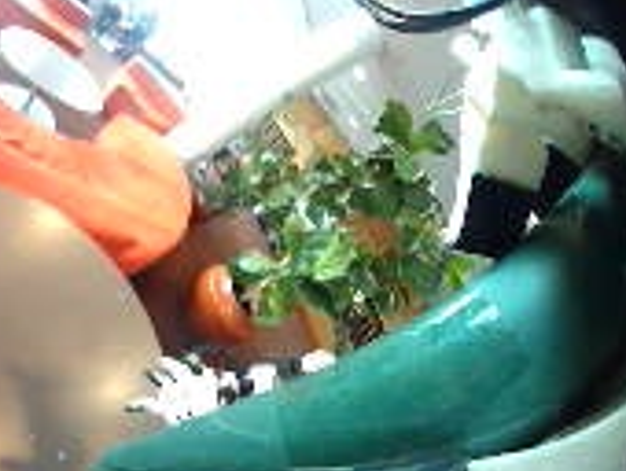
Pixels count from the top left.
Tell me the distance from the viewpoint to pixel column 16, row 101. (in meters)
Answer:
Estimated at 1.18 m.
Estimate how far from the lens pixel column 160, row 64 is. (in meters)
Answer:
Close to 4.33 m.
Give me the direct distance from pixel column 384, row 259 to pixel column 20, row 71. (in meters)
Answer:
Looks like 2.83 m.
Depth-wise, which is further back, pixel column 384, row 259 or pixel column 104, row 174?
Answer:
Pixel column 384, row 259 is deeper.
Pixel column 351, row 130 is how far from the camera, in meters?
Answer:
About 5.46 m.
